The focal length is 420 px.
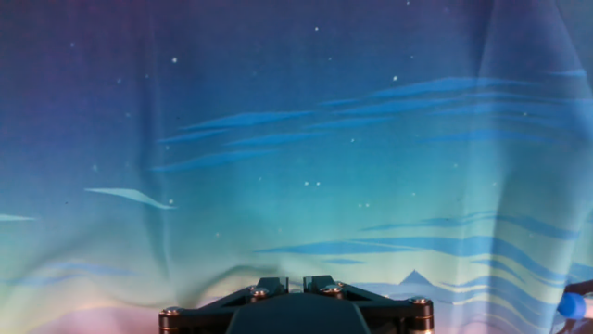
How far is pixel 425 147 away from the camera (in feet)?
1.00

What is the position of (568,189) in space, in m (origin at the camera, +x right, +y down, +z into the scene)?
(0.198, 0.012, 0.310)

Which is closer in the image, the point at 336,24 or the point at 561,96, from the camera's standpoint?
the point at 336,24

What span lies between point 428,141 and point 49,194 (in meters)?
0.27

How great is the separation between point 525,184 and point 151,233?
0.923ft

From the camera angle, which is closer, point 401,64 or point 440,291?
point 401,64

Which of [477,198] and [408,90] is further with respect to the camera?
[477,198]

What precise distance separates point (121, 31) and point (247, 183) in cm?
12.6

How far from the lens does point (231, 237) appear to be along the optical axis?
1.011 feet

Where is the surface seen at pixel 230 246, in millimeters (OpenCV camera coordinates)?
(-52, 54, 310)

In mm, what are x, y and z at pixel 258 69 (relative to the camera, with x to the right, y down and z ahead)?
(-27, -68, 276)

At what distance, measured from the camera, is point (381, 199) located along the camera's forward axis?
31.3cm

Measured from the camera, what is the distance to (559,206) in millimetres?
313

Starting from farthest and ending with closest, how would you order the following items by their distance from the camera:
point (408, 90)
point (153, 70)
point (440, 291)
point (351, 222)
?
1. point (440, 291)
2. point (351, 222)
3. point (408, 90)
4. point (153, 70)

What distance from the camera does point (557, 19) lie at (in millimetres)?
288

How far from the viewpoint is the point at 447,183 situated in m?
0.32

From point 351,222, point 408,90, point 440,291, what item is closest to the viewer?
point 408,90

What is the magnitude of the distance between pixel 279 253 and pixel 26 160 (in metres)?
0.18

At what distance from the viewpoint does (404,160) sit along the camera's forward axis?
0.31 m

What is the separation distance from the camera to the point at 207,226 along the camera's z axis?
30.4 centimetres

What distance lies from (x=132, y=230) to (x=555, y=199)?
31.2 centimetres

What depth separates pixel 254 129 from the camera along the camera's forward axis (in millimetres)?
288

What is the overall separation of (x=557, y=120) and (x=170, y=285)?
1.018 ft
